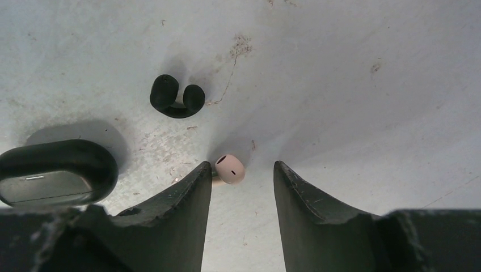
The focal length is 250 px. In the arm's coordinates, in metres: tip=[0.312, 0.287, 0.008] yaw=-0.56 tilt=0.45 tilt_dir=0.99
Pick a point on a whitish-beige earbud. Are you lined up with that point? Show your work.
Whitish-beige earbud: at (229, 166)
Spot straight below the gripper: (241, 165)
Gap right in the picture ≈ -0.007 m
Gap up in the picture ≈ 0.000 m
Picture right, in the arm's axes = (cos(yaw), sin(yaw)) = (cos(-0.56), sin(-0.56)) = (0.847, -0.531)
Picture up, in the arm's axes = (-sin(yaw), cos(yaw)) = (0.531, 0.847)
Move = gap right · picture right + gap up · picture up = -0.007 · (0.847, -0.531) + 0.000 · (0.531, 0.847) = (-0.006, 0.004) m
Goal = tip + move = (0.312, 0.287) + (-0.006, 0.004) = (0.306, 0.291) m
Distance to move = √((-0.006)² + 0.004²) = 0.007 m
Lined up (within 0.02 m)? 0.007 < 0.02, so yes
